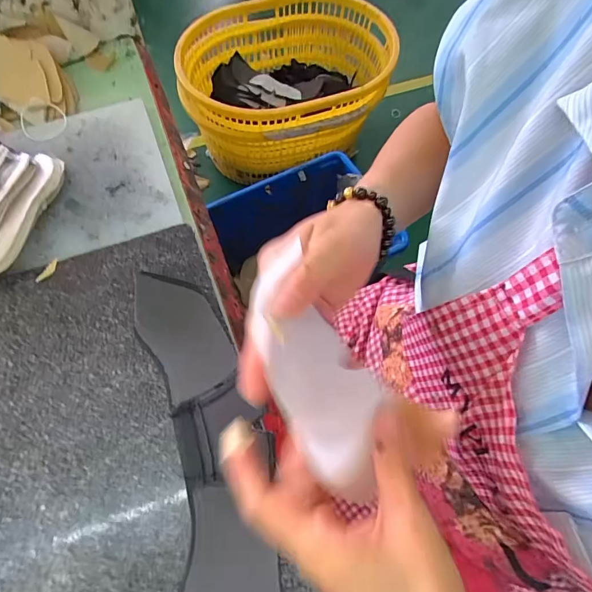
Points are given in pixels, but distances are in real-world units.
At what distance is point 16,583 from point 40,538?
32 mm

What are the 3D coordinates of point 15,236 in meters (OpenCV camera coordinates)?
(-0.277, -0.058, 0.378)

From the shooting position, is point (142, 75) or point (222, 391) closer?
point (222, 391)

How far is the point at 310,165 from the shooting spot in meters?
0.833

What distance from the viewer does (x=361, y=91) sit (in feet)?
3.556

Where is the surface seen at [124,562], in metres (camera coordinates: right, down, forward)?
(-0.131, 0.203, 0.297)

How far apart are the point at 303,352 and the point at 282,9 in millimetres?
1388

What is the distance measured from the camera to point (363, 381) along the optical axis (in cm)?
23.8

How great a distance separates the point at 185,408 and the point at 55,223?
0.825 ft

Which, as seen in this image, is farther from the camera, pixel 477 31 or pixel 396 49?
pixel 396 49

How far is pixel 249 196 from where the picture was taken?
817 mm

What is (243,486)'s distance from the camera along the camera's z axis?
0.202 meters

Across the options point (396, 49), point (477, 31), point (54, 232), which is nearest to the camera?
point (477, 31)

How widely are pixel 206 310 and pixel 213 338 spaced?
2.8 cm

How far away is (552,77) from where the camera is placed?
8.62 inches

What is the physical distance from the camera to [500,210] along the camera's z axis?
0.792ft

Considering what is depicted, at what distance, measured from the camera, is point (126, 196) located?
0.433 meters

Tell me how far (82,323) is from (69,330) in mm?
13

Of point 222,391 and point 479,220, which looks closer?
point 479,220

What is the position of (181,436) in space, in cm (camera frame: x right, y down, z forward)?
(-9.6, 11.7, 32.8)

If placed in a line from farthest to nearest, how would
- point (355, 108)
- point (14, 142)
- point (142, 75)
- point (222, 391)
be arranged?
point (355, 108) > point (142, 75) > point (14, 142) > point (222, 391)

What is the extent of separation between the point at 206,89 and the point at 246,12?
0.812ft

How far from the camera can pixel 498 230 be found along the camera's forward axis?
9.66 inches
